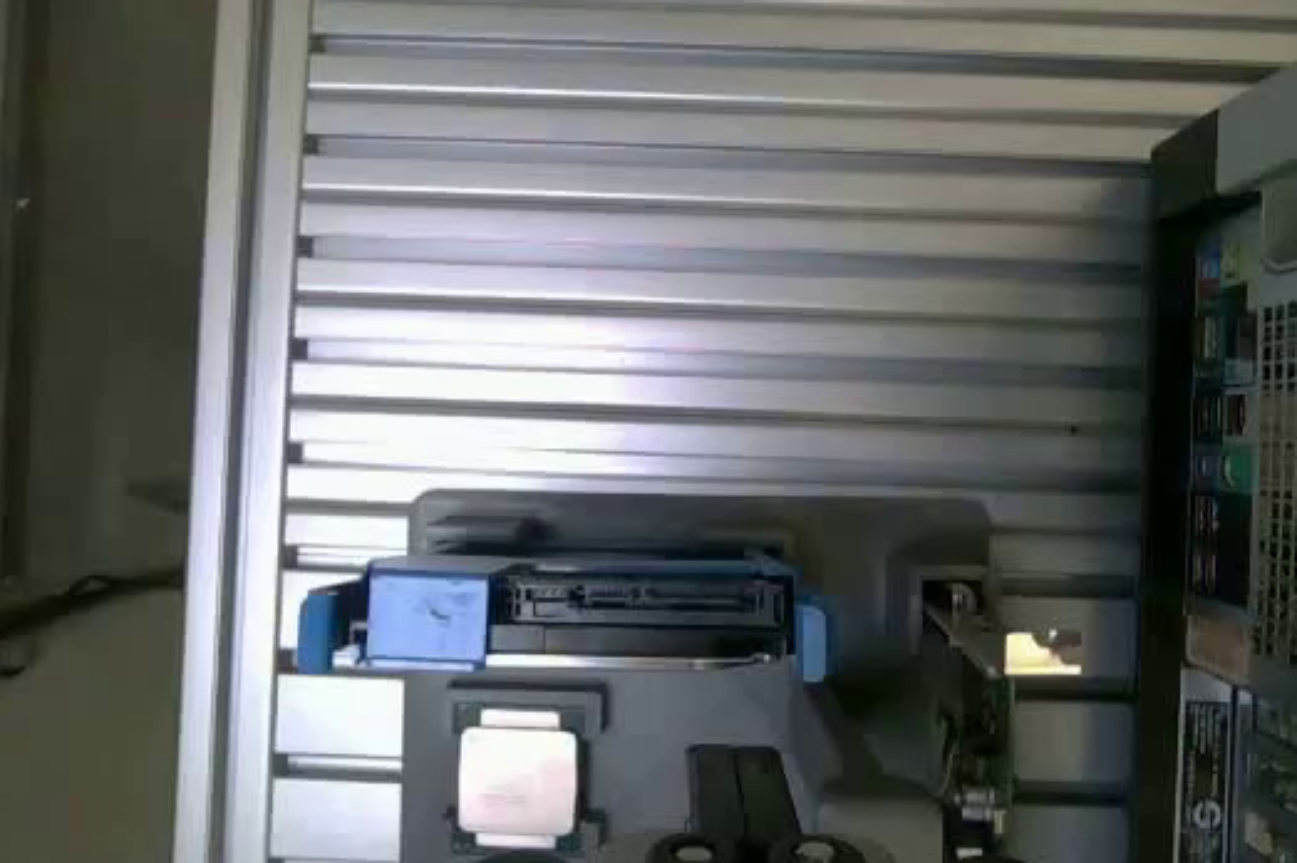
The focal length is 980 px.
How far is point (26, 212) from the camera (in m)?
1.172
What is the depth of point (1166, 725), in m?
0.350
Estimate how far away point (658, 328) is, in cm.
37.7
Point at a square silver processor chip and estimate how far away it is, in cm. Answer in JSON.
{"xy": [519, 774], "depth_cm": 34.9}
